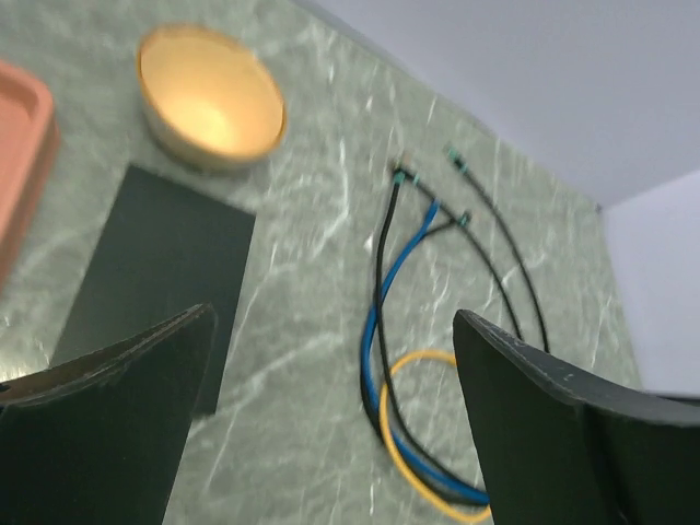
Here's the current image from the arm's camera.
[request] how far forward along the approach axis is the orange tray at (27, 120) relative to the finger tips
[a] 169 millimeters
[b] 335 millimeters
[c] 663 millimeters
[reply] [a] 169 millimeters
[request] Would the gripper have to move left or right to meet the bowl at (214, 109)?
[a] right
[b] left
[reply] [b] left
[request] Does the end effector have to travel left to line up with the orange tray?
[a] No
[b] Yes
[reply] [b] Yes
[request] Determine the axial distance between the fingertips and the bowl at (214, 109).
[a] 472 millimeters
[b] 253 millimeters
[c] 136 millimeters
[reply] [b] 253 millimeters
